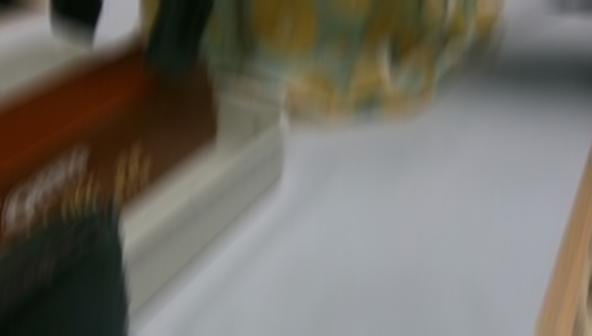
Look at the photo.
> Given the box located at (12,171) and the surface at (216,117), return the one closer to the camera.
the box located at (12,171)
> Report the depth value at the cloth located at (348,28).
32.3 centimeters
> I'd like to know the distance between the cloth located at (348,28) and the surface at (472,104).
10.0 centimeters
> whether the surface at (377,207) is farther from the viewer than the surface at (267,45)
no
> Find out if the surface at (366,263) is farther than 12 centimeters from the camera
yes
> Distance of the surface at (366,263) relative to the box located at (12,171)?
15.0 centimeters
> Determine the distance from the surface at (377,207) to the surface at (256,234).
6.4 centimeters
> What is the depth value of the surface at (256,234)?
23.7 centimeters
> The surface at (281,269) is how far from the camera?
21.8 centimeters
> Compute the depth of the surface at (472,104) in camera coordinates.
33.6 centimeters
